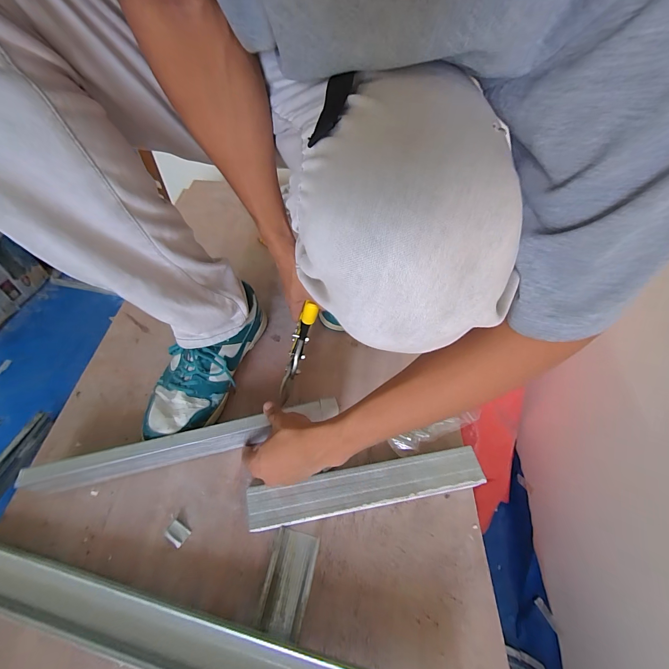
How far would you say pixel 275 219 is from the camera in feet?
1.305

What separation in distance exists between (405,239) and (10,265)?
1.971m

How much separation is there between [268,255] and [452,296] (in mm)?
614

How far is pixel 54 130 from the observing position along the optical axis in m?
0.226

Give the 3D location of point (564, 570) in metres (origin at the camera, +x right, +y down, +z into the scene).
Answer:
(0.572, 0.587, 0.788)

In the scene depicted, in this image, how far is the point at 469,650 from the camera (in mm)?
337

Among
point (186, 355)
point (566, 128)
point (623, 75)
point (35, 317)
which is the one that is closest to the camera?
point (623, 75)

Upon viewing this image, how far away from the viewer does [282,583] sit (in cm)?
36.4

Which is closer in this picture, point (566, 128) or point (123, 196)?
point (566, 128)

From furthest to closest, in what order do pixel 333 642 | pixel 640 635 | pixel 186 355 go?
1. pixel 640 635
2. pixel 186 355
3. pixel 333 642

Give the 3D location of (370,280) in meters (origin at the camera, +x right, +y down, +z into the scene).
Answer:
(0.016, -0.025, 0.145)

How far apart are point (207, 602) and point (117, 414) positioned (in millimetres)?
287

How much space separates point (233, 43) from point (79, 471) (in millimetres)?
479

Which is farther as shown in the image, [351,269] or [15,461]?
[15,461]

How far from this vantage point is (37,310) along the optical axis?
4.878 ft

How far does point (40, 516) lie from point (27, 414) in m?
1.130

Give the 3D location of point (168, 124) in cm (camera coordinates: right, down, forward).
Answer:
(-17.7, -22.3, 33.7)

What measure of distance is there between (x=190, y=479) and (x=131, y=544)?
89 millimetres

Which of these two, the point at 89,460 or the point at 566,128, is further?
the point at 89,460

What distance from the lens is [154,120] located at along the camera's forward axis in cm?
32.5

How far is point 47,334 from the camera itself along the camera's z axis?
4.653 feet

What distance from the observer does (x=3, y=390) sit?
1.233 meters

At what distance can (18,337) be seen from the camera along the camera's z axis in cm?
140.1
